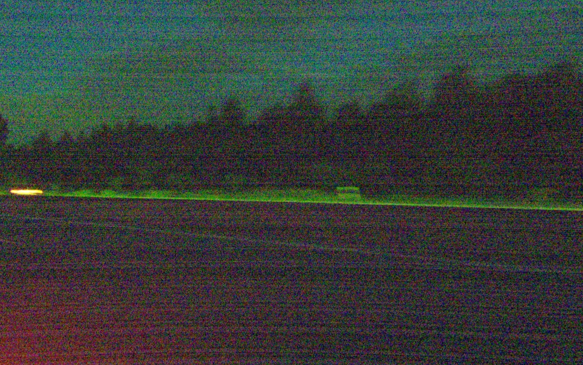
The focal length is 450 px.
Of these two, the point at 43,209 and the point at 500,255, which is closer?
the point at 500,255

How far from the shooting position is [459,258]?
27.9 ft

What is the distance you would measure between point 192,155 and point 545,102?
50683 millimetres

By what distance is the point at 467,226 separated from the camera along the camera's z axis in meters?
9.33

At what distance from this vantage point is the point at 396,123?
5465cm

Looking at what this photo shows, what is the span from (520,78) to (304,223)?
2147 inches

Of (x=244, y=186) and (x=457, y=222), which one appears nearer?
(x=457, y=222)

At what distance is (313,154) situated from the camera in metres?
63.8

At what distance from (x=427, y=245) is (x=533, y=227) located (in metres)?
1.87

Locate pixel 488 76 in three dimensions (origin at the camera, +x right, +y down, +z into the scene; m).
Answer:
(20.23, -10.70, 49.29)

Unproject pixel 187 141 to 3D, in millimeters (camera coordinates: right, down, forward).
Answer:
(-17876, -6714, 74992)

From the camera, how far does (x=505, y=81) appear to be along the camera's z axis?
57.3m

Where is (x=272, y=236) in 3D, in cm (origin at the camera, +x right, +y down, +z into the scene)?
(-51, 134, 1141)

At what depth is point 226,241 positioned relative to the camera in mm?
10694

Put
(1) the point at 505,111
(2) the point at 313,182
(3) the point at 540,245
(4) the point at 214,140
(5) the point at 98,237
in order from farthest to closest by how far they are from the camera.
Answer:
(4) the point at 214,140 > (1) the point at 505,111 > (2) the point at 313,182 > (5) the point at 98,237 > (3) the point at 540,245

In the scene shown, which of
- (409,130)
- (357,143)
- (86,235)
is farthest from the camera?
(357,143)

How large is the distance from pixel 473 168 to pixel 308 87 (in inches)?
1396

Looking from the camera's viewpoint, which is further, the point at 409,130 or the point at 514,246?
the point at 409,130

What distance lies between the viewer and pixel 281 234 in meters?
11.7

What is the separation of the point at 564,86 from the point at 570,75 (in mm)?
2148

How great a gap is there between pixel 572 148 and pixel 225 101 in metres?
46.7

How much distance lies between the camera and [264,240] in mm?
10836

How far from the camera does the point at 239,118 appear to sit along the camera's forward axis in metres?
71.7
